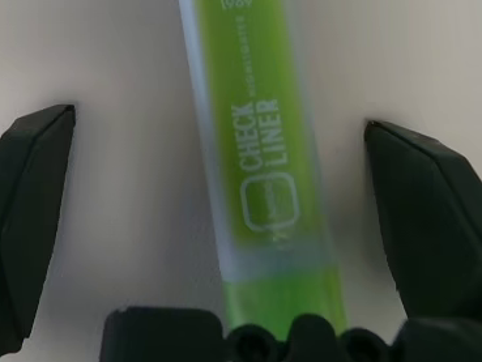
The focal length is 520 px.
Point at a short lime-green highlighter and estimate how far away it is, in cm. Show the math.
Position in the image: (251, 162)
Opposite edges: (200, 141), (310, 124)
Size in the image = sqrt((310 - 200)**2 + (141 - 124)**2) = 111 px
Physical size ~ 2.2 cm
Distance from the camera = focal length * physical size / size in the image = 520 * 2.2 / 111 = 10.3 cm
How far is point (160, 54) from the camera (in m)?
0.117
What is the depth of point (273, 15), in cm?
10.5
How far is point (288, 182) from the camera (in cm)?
10.2
